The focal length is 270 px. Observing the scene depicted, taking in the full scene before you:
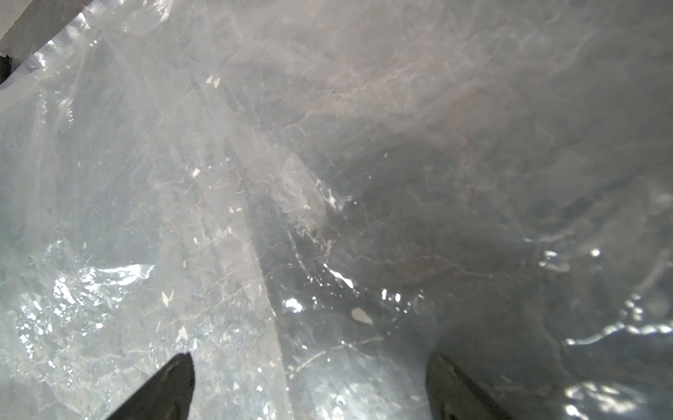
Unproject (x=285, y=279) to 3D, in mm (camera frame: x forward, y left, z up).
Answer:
(128, 25, -31)

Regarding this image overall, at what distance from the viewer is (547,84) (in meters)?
0.10

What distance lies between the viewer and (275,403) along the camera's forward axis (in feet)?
0.41

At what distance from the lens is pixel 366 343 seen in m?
0.11

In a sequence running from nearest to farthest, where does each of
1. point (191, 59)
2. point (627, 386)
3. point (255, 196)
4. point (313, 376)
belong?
point (627, 386)
point (313, 376)
point (255, 196)
point (191, 59)

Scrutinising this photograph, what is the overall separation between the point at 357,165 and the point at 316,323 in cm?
6.7

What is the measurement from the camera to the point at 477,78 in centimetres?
10.3

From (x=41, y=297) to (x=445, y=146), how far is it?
1.133ft

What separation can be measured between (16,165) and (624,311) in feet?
1.59

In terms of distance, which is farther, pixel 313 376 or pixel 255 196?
pixel 255 196

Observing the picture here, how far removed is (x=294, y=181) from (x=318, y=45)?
0.06 m

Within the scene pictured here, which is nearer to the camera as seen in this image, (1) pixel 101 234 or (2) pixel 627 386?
(2) pixel 627 386

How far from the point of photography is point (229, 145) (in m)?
0.15

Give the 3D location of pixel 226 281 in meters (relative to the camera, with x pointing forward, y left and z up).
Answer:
(0.142, 0.059, -0.036)

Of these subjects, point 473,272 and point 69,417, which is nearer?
point 473,272

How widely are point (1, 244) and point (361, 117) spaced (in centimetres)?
42.2

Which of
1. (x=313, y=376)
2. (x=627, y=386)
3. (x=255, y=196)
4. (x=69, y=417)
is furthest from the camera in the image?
(x=69, y=417)

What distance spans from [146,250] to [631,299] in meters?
0.23

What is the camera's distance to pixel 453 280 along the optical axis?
101 mm

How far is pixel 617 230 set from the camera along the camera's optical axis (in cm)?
8.6

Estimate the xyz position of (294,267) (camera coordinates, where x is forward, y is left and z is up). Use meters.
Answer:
(0.127, 0.020, -0.025)

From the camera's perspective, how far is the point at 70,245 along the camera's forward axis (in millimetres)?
213

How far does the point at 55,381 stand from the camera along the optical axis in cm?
20.5
